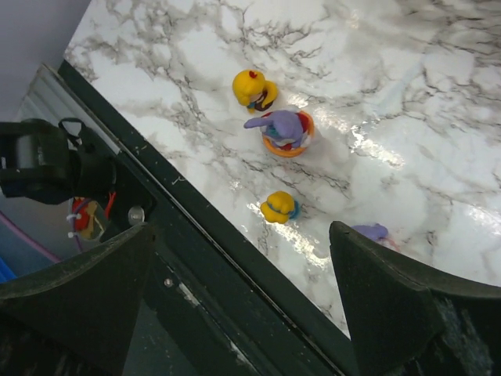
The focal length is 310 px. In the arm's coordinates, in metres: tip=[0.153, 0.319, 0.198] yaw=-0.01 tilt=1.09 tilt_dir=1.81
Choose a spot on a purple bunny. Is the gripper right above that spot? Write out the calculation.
Purple bunny: at (282, 127)
Spot straight below the gripper: (324, 234)
Offset right in the picture ≈ -0.012 m
Offset up in the picture ≈ 0.088 m
Picture right, in the arm's axes = (cos(yaw), sin(yaw)) = (cos(-0.01), sin(-0.01)) = (1.000, -0.010)
Picture up, in the arm's axes = (-sin(yaw), cos(yaw)) = (0.010, 1.000)
Move = offset right · picture right + offset up · picture up = -0.012 · (1.000, -0.010) + 0.088 · (0.010, 1.000) = (-0.011, 0.088) m
Target = tip + move = (0.153, 0.319) + (-0.011, 0.088) = (0.142, 0.407) m
Length of the move = √((-0.011)² + 0.088²) = 0.089 m
Lined up (within 0.02 m)? 0.089 ≥ 0.02, so no
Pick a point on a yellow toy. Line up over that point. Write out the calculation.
Yellow toy: at (256, 93)
Spot straight below the gripper: (324, 234)
Offset right in the picture ≈ -0.050 m
Offset up in the picture ≈ 0.141 m
Picture right, in the arm's axes = (cos(yaw), sin(yaw)) = (cos(-0.01), sin(-0.01)) = (1.000, -0.010)
Picture up, in the arm's axes = (-sin(yaw), cos(yaw)) = (0.010, 1.000)
Move = offset right · picture right + offset up · picture up = -0.050 · (1.000, -0.010) + 0.141 · (0.010, 1.000) = (-0.049, 0.141) m
Target = tip + move = (0.153, 0.319) + (-0.049, 0.141) = (0.104, 0.460) m
Length of the move = √((-0.049)² + 0.141²) = 0.149 m
Lined up before moving (within 0.02 m)? 0.149 ≥ 0.02, so no
